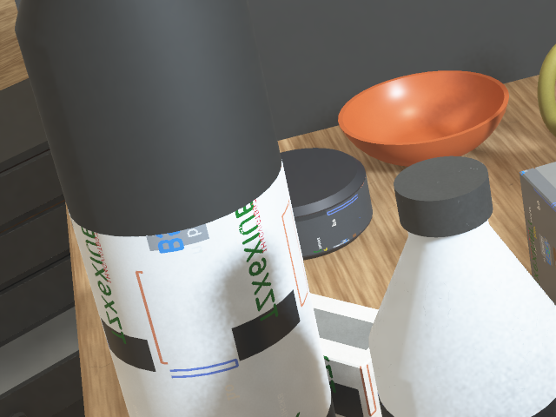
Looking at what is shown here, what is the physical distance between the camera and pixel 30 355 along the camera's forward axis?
2.308 m

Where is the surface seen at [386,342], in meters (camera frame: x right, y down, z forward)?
(0.035, 0.044, 0.445)

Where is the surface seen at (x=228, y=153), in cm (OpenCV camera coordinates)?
(-1.8, -2.0, 50.5)

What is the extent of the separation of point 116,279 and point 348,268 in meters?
0.263

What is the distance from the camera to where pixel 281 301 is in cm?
54.3

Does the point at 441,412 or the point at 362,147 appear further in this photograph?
the point at 362,147

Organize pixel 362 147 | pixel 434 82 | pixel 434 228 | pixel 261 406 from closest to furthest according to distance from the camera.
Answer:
1. pixel 434 228
2. pixel 261 406
3. pixel 362 147
4. pixel 434 82

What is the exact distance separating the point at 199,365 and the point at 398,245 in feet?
0.879

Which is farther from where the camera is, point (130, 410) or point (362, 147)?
point (362, 147)

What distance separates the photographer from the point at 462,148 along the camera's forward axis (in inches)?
32.92

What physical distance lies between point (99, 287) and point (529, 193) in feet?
0.757

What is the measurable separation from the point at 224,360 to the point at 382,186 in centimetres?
33.4

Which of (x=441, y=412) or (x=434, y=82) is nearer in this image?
(x=441, y=412)

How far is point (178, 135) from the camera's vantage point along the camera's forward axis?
19.40 inches

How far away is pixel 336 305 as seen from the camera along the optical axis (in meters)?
0.670

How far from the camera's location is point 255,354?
541mm

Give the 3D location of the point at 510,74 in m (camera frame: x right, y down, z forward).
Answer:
(0.199, -0.115, 1.168)

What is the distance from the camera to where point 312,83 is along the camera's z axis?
1.139 metres

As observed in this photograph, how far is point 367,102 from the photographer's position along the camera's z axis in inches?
35.76

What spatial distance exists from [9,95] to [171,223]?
6.321ft

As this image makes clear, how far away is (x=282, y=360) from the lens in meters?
0.550

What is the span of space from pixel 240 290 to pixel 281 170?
2.02 inches

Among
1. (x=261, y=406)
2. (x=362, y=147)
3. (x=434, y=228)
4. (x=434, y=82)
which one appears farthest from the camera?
(x=434, y=82)
